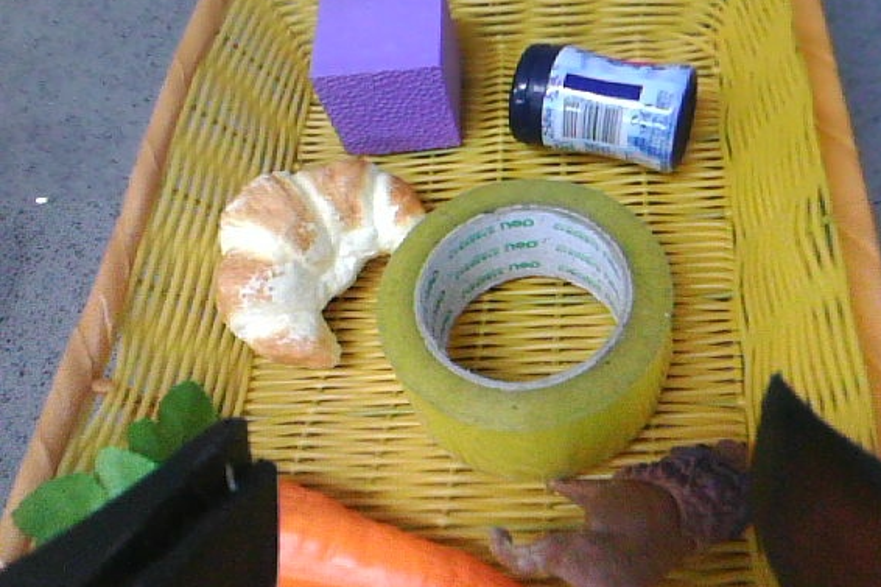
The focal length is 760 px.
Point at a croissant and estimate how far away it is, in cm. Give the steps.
Position in the image: (302, 277)
Edges: (247, 344), (355, 159)
Span in pixels = √((355 - 247)² + (344 - 159)²) = 214 px
True span ≈ 9.2 cm
Distance = focal length × true span / span in pixels = 760 × 9.2 / 214 = 32.7 cm
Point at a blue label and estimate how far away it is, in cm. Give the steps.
Position in the image: (606, 106)
Edges: (547, 90), (678, 118)
Span in pixels = √((678 - 547)² + (118 - 90)²) = 134 px
True span ≈ 5.8 cm
Distance = focal length × true span / span in pixels = 760 × 5.8 / 134 = 32.9 cm
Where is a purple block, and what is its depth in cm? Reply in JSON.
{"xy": [385, 63], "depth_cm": 33.6}
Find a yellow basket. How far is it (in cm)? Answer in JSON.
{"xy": [808, 136], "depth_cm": 29.3}
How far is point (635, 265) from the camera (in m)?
0.285
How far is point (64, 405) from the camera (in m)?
0.286
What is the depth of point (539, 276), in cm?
35.1
